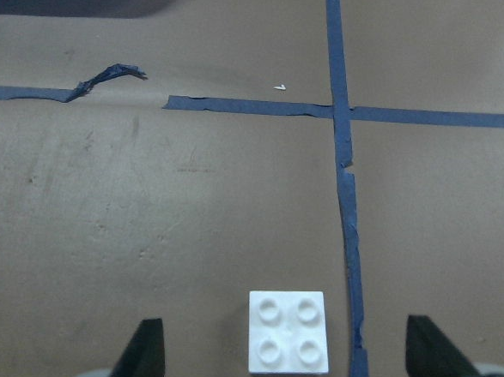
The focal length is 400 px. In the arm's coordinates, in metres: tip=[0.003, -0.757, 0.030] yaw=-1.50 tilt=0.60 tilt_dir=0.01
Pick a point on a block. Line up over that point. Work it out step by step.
Block: pixel (288, 330)
Going straight down, the gripper lands at: (282, 330)
Offset right in the image ≈ 0.002 m
Offset up in the image ≈ 0.001 m
Image right, in the arm's axes = (cos(yaw), sin(yaw)) = (cos(-1.50), sin(-1.50)) = (0.071, -0.997)
Image up, in the arm's axes = (-sin(yaw), cos(yaw)) = (0.997, 0.071)
Move = offset right × image right + offset up × image up = 0.002 × (0.071, -0.997) + 0.001 × (0.997, 0.071) = (0.001, -0.002) m
Target = tip + move = (0.003, -0.757) + (0.001, -0.002) = (0.004, -0.759) m
Length of the move = √(0.001² + (-0.002)²) = 0.002 m
Lined up already (within 0.02 m)? 0.002 < 0.02, so yes
